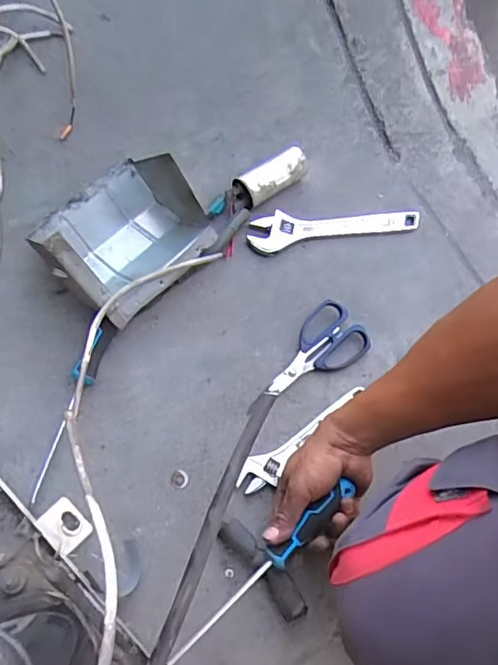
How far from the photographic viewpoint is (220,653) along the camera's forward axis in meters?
0.557

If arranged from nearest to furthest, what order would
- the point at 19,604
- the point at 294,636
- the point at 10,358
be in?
1. the point at 19,604
2. the point at 294,636
3. the point at 10,358

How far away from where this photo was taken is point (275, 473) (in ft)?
2.032

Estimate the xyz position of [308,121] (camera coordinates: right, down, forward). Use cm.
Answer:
(8.6, -30.6, 77.9)

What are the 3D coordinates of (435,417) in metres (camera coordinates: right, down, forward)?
(0.166, 0.076, 0.483)

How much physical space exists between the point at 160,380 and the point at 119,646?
28.0 cm

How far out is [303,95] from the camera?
0.790 m

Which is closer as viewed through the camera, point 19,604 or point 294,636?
point 19,604

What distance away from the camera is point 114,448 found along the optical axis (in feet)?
2.025

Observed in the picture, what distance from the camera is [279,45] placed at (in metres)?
0.781

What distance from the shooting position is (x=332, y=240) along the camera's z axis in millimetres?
737

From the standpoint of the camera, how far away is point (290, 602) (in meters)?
0.553

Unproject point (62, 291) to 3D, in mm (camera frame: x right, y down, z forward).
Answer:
(-236, -52, 673)

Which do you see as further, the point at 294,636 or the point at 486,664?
the point at 294,636

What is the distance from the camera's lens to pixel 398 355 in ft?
2.265

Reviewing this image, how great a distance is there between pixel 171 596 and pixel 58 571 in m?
0.120

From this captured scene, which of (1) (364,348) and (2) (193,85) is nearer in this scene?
(1) (364,348)

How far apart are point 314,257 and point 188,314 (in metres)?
0.189

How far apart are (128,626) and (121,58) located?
2.365 feet

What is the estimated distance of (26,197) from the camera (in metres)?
0.709

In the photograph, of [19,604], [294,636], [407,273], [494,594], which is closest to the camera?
[494,594]

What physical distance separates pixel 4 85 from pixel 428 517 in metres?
0.726

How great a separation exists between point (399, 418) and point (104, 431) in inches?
13.06
